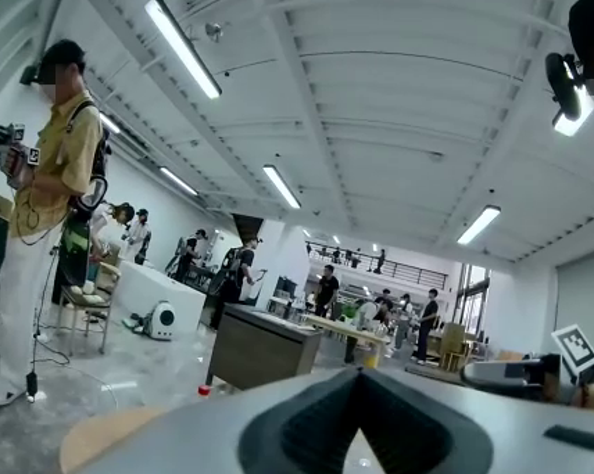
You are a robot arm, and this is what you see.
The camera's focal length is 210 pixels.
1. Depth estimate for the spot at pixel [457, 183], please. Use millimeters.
1981 millimeters
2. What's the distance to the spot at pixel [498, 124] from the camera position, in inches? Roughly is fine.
45 inches
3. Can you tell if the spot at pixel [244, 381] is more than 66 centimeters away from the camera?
yes
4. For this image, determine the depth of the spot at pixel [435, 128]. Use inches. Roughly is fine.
62 inches
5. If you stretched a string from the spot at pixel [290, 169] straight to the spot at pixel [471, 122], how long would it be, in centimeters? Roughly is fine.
250 centimeters
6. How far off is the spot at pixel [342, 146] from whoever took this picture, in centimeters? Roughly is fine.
237 centimeters
